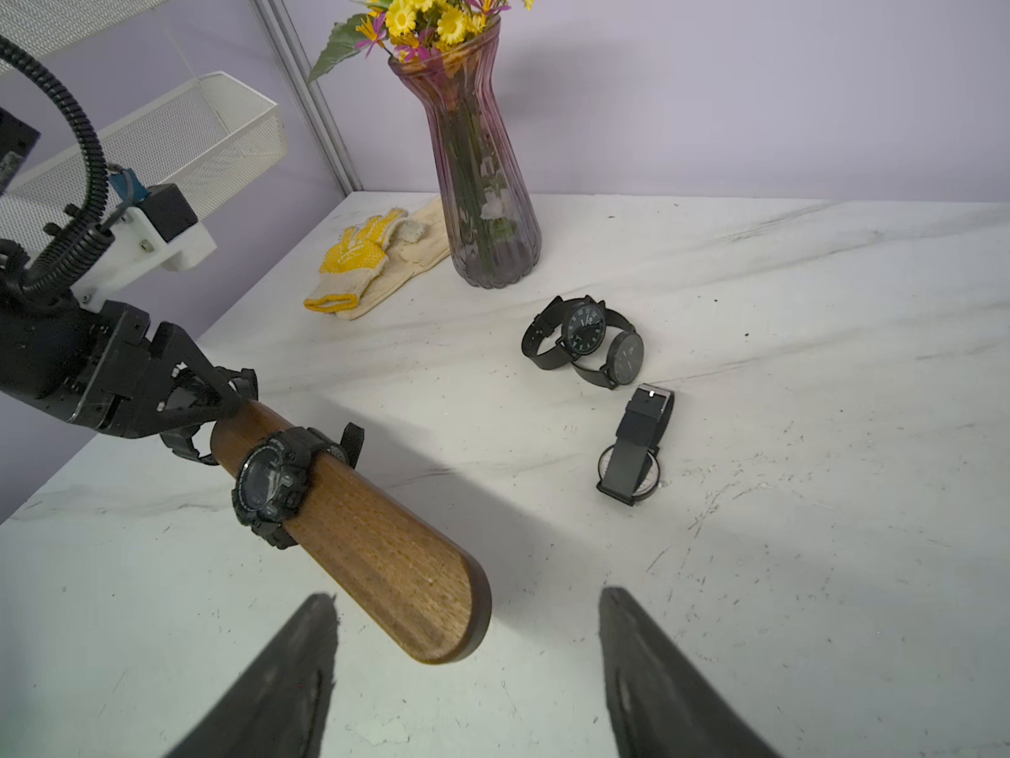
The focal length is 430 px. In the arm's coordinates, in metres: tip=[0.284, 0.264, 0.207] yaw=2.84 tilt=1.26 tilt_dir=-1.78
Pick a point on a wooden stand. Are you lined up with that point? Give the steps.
Wooden stand: at (383, 544)
Where the gripper would land, going straight down: (565, 737)
Offset right in the image ≈ -0.074 m
Offset up in the image ≈ 0.067 m
Image right, in the arm's axes = (cos(yaw), sin(yaw)) = (cos(2.84), sin(2.84)) = (-0.955, 0.297)
Image up, in the arm's axes = (-sin(yaw), cos(yaw)) = (-0.297, -0.955)
Move = offset right × image right + offset up × image up = -0.074 × (-0.955, 0.297) + 0.067 × (-0.297, -0.955) = (0.051, -0.086) m
New position = tip + move = (0.284, 0.264) + (0.051, -0.086) = (0.335, 0.178) m
Distance to move = √(0.051² + (-0.086)²) = 0.100 m
Lined up (within 0.02 m)? 0.100 ≥ 0.02, so no
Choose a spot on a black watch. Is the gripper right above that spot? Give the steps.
Black watch: at (266, 484)
Where the gripper would land, going straight down: (565, 737)
Offset right in the image ≈ -0.152 m
Offset up in the image ≈ 0.106 m
Image right, in the arm's axes = (cos(yaw), sin(yaw)) = (cos(2.84), sin(2.84)) = (-0.955, 0.297)
Image up, in the arm's axes = (-sin(yaw), cos(yaw)) = (-0.297, -0.955)
Move = offset right × image right + offset up × image up = -0.152 × (-0.955, 0.297) + 0.106 × (-0.297, -0.955) = (0.114, -0.146) m
New position = tip + move = (0.284, 0.264) + (0.114, -0.146) = (0.398, 0.118) m
Distance to move = √(0.114² + (-0.146)²) = 0.185 m
Lined up (within 0.02 m)? 0.185 ≥ 0.02, so no
